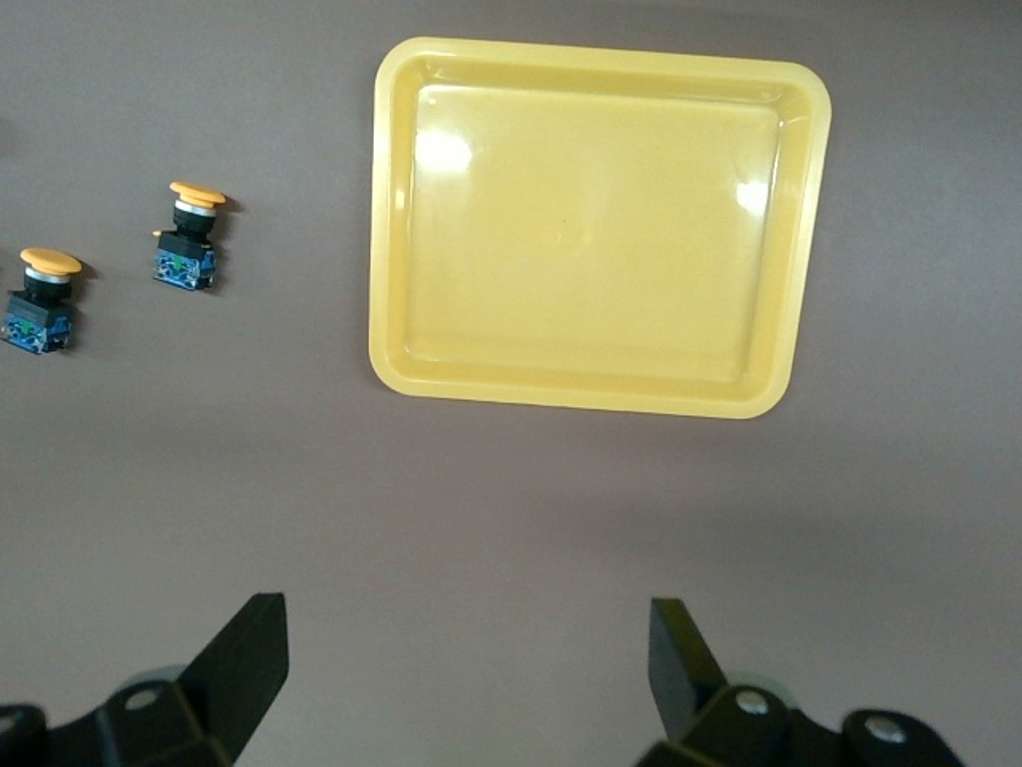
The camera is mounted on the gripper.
If the yellow tray seen at (594, 216) were picked up and set down at the yellow button seen at (51, 262), which way would it have moved across the image: left or right?
Answer:
Left
With the gripper camera view in mind, would the yellow tray seen at (594, 216) be wider than 9 inches?
Answer:
Yep
